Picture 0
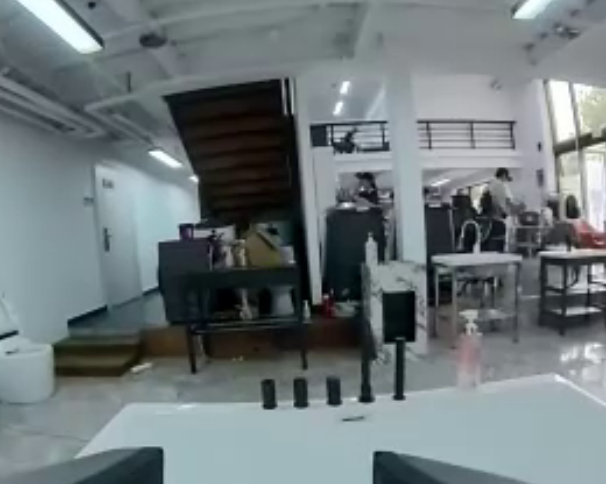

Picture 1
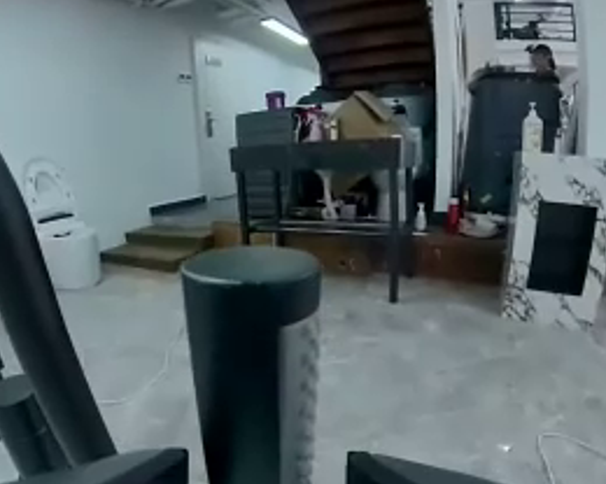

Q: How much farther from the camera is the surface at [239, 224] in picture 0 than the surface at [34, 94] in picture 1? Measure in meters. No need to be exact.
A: 2.1 m.
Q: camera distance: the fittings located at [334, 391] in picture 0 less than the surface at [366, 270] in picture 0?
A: Yes.
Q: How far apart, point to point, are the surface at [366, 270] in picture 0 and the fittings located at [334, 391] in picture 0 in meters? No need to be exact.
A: 2.0 m.
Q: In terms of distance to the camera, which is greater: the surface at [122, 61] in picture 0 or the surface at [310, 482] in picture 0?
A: The surface at [122, 61] in picture 0.
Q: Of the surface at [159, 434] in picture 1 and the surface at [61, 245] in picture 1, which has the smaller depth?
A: The surface at [159, 434] in picture 1.
